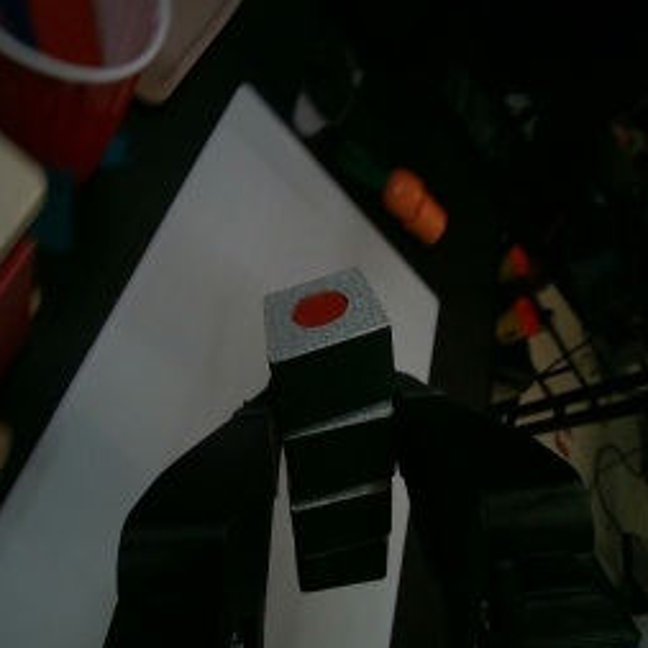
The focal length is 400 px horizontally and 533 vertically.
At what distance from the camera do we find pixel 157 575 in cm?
6.9

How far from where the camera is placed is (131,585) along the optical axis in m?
0.068

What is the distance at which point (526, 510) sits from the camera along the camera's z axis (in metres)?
0.072

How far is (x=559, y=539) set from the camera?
0.237ft

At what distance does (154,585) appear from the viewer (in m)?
0.069

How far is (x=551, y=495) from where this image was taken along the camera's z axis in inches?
2.88

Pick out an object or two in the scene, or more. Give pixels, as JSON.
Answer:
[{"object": "sushi roll", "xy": [329, 339]}]

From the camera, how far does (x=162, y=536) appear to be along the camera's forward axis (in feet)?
0.229

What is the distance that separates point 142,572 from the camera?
0.068 meters
